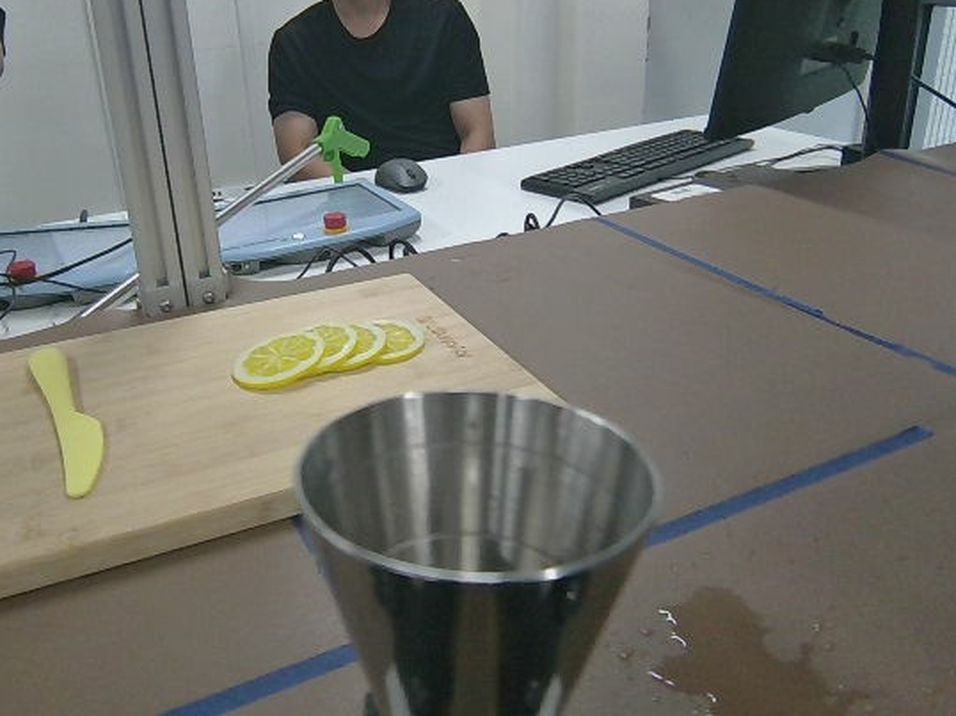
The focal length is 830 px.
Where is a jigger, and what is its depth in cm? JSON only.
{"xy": [480, 521], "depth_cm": 14.0}
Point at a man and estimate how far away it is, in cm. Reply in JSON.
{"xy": [382, 57], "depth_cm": 174.7}
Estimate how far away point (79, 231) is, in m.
1.095
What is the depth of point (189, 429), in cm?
45.6
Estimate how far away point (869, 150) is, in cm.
105.5
